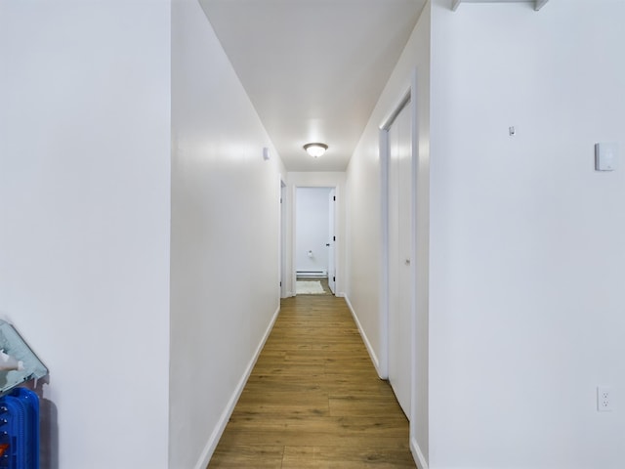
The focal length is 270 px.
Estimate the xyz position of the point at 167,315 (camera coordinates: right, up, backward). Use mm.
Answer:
(-590, -328, -1092)

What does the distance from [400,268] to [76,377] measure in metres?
1.79

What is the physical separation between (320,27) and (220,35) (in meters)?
0.57

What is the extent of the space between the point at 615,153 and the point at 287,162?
3.73m

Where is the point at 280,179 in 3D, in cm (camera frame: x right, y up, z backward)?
(-48, 84, -409)

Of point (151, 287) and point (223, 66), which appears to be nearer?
point (151, 287)

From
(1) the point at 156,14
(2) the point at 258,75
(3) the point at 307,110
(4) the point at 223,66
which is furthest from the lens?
(3) the point at 307,110

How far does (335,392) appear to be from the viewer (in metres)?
2.01

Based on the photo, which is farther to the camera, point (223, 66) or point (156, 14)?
point (223, 66)

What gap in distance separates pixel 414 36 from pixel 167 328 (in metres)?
1.88

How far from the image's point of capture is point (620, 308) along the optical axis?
1270 mm

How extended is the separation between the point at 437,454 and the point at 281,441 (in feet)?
2.71

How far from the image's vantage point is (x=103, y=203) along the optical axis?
3.61 ft

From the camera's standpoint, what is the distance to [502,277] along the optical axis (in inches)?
49.7

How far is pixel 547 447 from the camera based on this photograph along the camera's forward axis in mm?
1262

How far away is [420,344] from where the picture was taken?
54.0 inches

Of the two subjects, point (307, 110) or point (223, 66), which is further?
point (307, 110)

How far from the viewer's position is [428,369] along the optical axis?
127 centimetres

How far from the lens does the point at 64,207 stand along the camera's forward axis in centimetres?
111

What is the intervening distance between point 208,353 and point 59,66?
4.75 ft

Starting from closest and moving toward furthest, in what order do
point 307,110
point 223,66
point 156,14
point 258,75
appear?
point 156,14
point 223,66
point 258,75
point 307,110

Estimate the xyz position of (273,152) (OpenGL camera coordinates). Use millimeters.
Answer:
(-504, 1065, -3502)

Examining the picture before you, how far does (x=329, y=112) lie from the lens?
2529 millimetres
